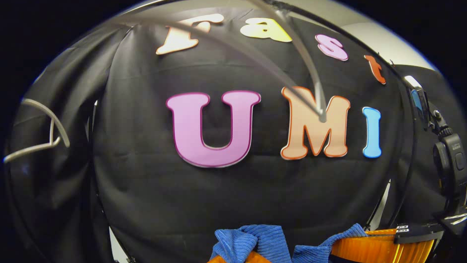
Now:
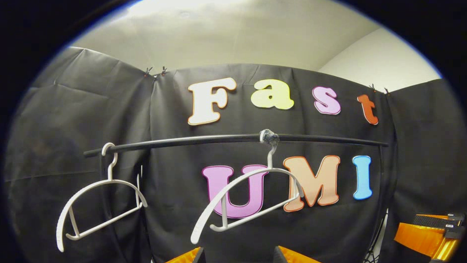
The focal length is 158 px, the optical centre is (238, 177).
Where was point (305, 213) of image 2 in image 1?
[307, 167]
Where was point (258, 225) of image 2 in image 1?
[244, 181]
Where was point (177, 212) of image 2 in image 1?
[132, 162]
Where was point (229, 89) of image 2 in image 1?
[213, 22]
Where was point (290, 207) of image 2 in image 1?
[289, 153]
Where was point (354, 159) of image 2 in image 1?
[364, 109]
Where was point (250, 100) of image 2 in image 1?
[240, 31]
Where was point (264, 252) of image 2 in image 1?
[251, 217]
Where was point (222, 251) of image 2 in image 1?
[195, 217]
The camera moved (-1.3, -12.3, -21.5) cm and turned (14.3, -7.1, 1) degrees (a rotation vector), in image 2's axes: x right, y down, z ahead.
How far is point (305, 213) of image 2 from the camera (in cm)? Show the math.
Match in image 1: (307, 167)
Lens distortion: too large to triangulate
Depth by eye: about 72.1 cm
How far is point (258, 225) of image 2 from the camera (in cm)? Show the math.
Match in image 1: (244, 181)
Lens distortion: too large to triangulate
Depth by eye: about 72.8 cm
